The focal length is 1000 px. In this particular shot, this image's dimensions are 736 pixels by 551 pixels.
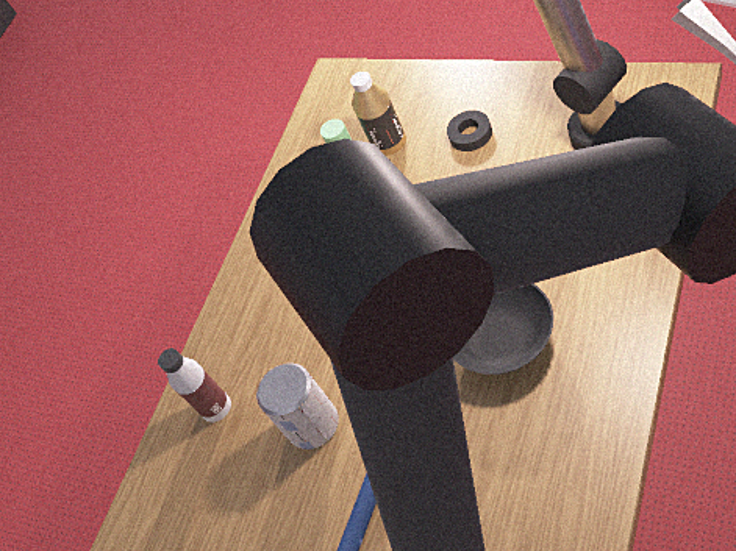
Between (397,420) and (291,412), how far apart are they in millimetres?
585

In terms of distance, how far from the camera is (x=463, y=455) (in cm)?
76.1

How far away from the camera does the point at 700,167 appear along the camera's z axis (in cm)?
68.8

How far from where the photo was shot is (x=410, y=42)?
272.9 centimetres

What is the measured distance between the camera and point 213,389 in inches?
53.74

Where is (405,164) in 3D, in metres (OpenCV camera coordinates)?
(0.059, -0.174, 1.558)

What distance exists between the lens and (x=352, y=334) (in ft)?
1.816

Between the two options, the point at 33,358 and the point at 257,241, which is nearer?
the point at 257,241

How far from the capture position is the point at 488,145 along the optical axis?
1525mm

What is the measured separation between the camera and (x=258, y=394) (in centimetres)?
127.0

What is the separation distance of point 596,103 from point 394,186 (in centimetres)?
82.5

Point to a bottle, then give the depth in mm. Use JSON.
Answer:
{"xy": [194, 386], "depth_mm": 1330}

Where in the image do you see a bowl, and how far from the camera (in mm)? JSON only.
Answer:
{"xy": [510, 333], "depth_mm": 1325}

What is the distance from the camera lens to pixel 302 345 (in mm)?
1428

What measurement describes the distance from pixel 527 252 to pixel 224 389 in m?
0.877

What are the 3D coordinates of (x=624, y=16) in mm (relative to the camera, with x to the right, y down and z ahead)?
(658, -666, 2528)

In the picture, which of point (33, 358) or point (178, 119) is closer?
point (33, 358)

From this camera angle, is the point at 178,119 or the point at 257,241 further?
the point at 178,119

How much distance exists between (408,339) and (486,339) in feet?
2.497
